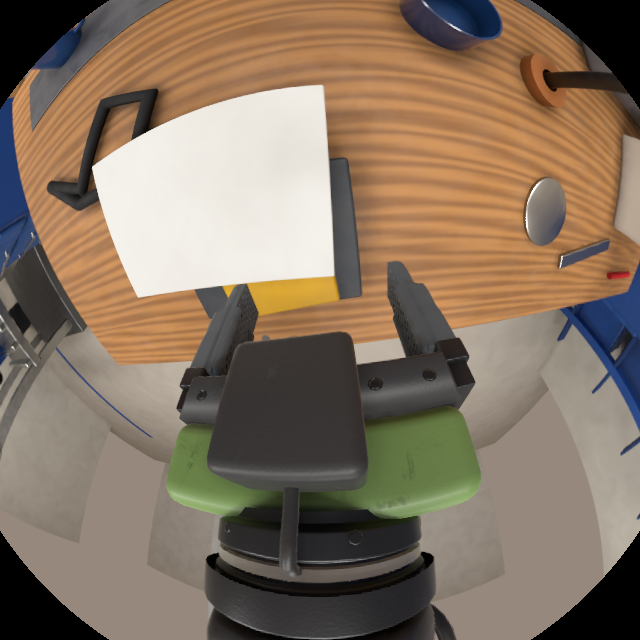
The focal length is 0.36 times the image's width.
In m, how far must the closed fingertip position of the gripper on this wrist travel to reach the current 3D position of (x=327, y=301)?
0.126

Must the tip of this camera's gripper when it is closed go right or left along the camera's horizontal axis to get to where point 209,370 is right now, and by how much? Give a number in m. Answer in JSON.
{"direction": "left", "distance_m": 0.050}

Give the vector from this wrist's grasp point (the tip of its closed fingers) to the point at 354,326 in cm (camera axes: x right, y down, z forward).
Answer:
(5.9, 3.2, 22.5)

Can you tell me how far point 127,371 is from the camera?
74.69 inches

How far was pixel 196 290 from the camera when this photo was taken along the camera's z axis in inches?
10.96

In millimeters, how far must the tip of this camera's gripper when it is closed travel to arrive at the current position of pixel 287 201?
103

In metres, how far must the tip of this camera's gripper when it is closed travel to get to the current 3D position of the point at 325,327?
0.229

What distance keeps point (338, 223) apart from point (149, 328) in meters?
0.415

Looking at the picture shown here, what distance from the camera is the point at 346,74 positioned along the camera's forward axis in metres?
0.149

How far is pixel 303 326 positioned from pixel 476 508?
246.35 inches

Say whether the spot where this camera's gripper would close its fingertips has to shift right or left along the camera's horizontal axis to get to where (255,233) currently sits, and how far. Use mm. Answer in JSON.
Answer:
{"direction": "left", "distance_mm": 64}

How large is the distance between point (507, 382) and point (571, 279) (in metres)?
2.665

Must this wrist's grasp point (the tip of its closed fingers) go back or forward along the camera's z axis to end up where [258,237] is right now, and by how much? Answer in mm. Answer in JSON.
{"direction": "forward", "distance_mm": 63}

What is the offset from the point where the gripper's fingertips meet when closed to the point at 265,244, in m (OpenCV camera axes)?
(-0.055, -0.056, 0.068)

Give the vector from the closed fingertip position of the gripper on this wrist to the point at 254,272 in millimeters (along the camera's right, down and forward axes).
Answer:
(-71, -31, 89)

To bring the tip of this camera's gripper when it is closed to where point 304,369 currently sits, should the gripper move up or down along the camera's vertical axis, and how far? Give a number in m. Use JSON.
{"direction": "down", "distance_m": 0.032}

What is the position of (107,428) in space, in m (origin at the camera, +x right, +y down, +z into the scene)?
(-4.954, 2.529, 3.320)

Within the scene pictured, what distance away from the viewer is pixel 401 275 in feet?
0.417

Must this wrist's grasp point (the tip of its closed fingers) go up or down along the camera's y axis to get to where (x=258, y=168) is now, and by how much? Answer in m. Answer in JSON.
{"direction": "up", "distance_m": 0.117}

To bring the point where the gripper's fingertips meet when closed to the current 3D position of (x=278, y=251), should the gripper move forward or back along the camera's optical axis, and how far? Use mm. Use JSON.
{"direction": "forward", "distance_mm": 74}
